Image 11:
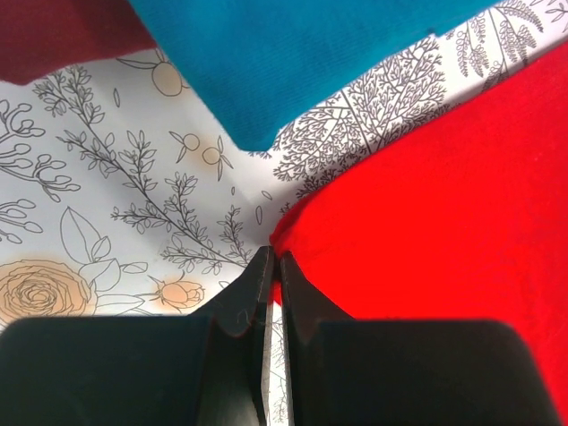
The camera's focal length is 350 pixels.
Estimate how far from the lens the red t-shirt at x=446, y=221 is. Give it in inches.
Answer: 7.0
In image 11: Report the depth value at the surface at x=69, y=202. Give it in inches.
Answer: 5.0
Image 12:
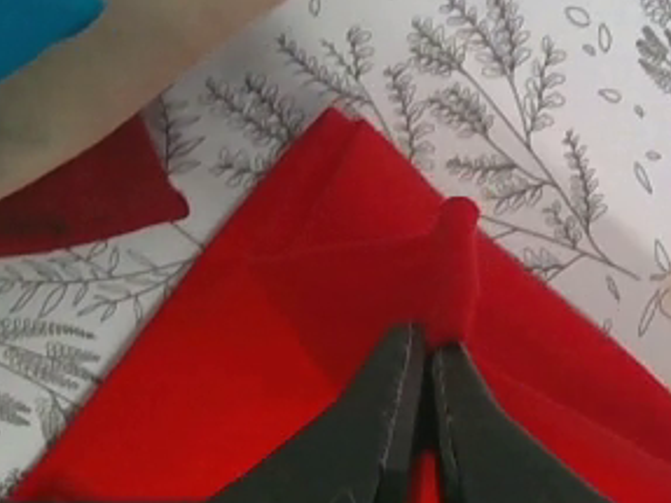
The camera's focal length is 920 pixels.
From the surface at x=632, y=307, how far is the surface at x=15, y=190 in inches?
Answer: 6.1
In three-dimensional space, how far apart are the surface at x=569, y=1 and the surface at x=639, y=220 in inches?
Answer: 2.4
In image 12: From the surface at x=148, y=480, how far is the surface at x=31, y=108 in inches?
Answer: 3.9
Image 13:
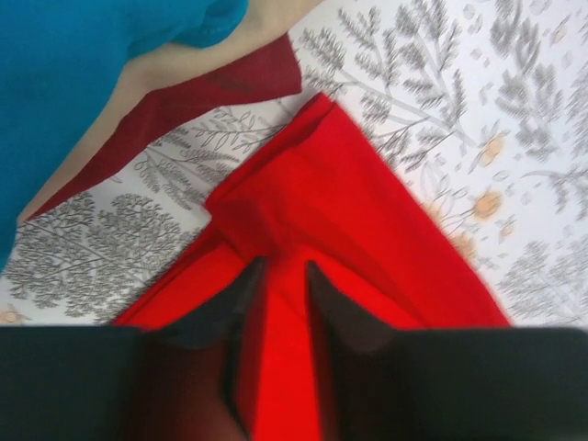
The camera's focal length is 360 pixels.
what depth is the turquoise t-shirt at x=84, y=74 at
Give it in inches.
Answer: 3.3
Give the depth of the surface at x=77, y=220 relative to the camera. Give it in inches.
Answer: 6.9
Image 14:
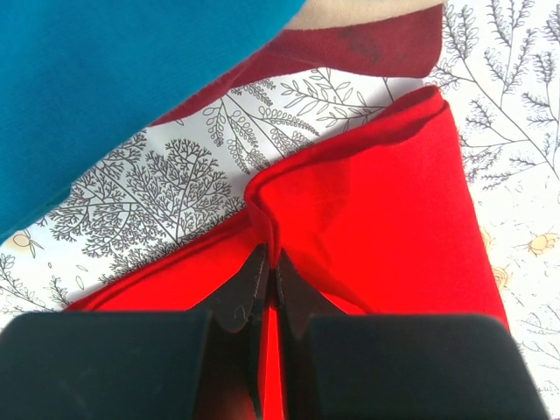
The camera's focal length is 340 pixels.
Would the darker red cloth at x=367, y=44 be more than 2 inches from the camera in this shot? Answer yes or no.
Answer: yes
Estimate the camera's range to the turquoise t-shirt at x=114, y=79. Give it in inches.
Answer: 2.1
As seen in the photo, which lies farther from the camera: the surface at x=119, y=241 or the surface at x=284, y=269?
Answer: surface at x=119, y=241
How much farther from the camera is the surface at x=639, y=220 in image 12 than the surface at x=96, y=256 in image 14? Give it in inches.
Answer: 2.7
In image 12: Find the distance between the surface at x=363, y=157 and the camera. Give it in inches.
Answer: 8.6
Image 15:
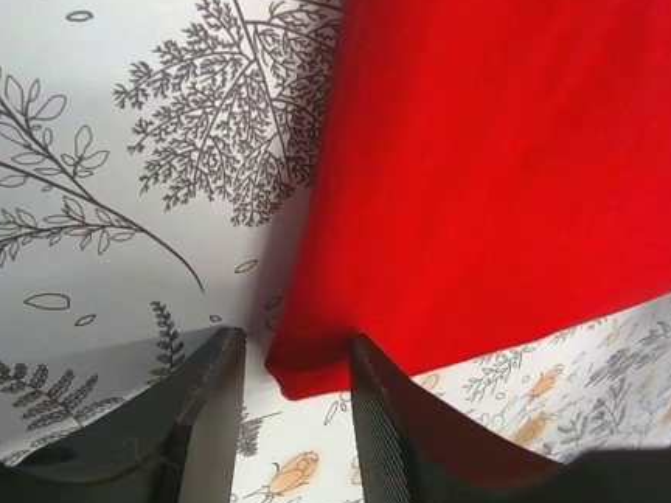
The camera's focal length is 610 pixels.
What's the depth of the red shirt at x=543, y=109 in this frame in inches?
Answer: 6.3
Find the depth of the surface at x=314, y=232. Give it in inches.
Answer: 5.4
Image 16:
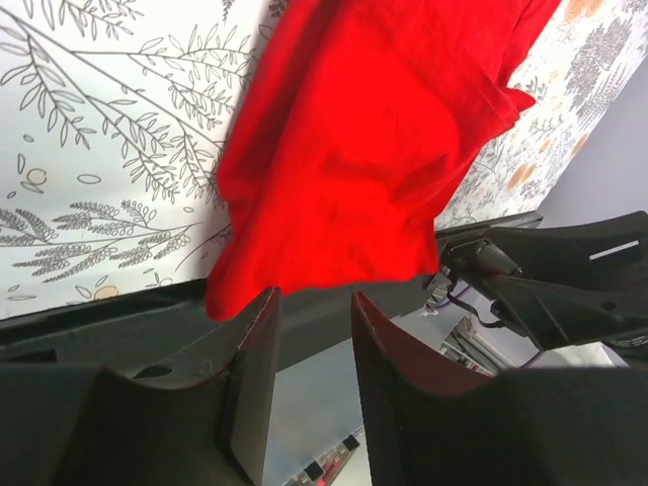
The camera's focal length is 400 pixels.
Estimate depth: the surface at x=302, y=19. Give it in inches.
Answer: 5.9
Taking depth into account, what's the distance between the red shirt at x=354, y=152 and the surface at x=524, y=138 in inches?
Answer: 13.1
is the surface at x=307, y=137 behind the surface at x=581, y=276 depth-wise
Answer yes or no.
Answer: no
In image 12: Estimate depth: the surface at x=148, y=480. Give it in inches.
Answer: 8.9
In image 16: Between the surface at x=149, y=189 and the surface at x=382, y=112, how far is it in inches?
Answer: 4.4
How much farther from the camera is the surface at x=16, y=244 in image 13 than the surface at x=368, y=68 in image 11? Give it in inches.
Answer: 4.3
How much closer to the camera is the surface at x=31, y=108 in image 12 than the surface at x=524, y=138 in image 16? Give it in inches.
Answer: 10.5
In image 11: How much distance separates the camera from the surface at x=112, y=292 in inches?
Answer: 5.9
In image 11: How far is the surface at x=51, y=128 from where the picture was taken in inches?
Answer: 4.5
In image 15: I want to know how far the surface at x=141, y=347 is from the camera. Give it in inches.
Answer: 5.3
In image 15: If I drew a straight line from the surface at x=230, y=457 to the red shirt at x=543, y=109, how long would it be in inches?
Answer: 4.5
